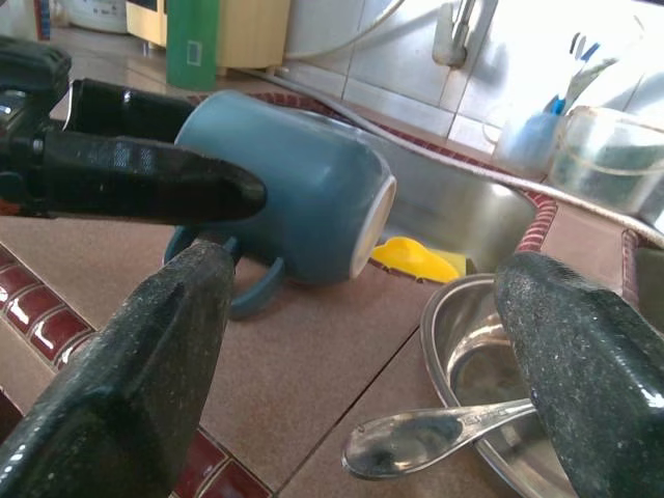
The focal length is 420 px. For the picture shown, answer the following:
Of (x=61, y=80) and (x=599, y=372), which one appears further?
(x=61, y=80)

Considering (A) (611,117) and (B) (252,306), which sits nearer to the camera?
(B) (252,306)

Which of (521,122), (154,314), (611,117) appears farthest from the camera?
(521,122)

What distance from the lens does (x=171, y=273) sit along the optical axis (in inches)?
3.03

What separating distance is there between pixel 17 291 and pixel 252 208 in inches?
4.35

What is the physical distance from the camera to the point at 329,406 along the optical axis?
0.522ft

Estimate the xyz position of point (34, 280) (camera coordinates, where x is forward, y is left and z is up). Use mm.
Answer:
(184, 133, -17)

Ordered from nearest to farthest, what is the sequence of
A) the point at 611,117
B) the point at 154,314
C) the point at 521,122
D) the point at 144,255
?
the point at 154,314 < the point at 144,255 < the point at 611,117 < the point at 521,122

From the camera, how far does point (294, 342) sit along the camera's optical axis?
0.185 metres

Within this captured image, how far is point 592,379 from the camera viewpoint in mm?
67

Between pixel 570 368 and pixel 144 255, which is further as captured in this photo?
pixel 144 255

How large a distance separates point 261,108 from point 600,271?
29.1 centimetres

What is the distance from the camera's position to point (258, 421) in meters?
0.147

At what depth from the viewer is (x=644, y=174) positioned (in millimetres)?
419

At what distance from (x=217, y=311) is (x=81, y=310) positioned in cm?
12.1

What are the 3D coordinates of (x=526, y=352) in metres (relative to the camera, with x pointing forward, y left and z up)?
(0.090, -0.042, -0.024)

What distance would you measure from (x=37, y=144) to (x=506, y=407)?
0.538 ft

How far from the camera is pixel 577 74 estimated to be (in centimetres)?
44.8

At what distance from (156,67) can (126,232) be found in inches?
18.16

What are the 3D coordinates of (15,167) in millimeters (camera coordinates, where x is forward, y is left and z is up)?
(123, 95, 22)

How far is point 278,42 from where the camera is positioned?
674 millimetres

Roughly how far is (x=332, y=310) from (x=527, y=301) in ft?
0.426

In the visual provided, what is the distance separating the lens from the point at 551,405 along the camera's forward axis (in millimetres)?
80
